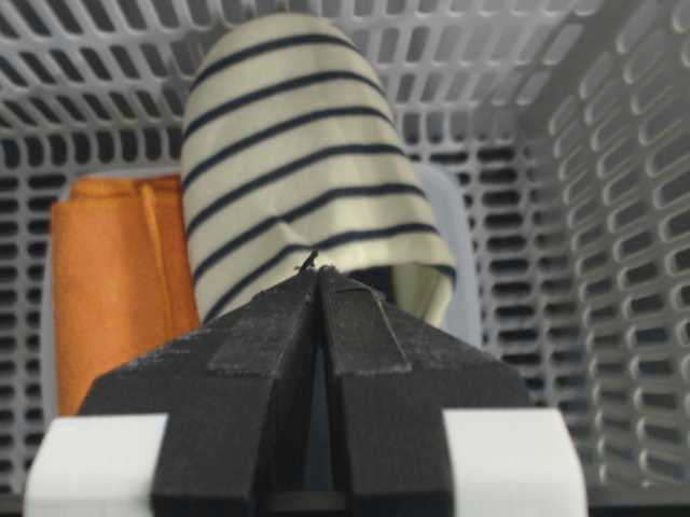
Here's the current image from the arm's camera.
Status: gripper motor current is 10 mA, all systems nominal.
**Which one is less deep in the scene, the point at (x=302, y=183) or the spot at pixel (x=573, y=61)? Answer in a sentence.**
The nearer to the camera, of the point at (x=302, y=183) and the spot at pixel (x=573, y=61), is the point at (x=302, y=183).

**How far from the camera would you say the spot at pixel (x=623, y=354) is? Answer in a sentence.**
Judging by eye, the spot at pixel (x=623, y=354) is 36.1 cm from the camera.

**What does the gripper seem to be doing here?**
Probably picking an item from a basket

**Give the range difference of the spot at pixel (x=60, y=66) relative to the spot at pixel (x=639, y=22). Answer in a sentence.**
The spot at pixel (x=60, y=66) sits deeper in the scene than the spot at pixel (x=639, y=22), by 5.8 cm.

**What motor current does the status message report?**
10 mA

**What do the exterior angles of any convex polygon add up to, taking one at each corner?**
360 degrees

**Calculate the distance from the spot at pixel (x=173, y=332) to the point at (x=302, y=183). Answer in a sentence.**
The direct distance between the spot at pixel (x=173, y=332) and the point at (x=302, y=183) works out to 9.9 cm.

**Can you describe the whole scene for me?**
A black gripper with white blocks on its sides reaches into a grey plastic basket with slotted walls. Inside are a cream item with dark stripes and a folded orange item, with a pale, translucent surface beneath them.

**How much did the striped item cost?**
The photo doesn't show a price, so I can't tell what it cost.

